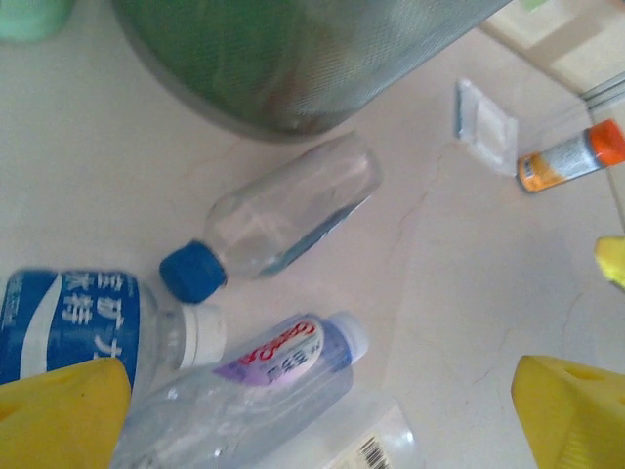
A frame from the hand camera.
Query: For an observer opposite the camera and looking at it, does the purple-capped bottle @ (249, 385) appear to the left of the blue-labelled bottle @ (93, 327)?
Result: Yes.
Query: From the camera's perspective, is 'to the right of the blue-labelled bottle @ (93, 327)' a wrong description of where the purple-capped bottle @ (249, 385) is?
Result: No.
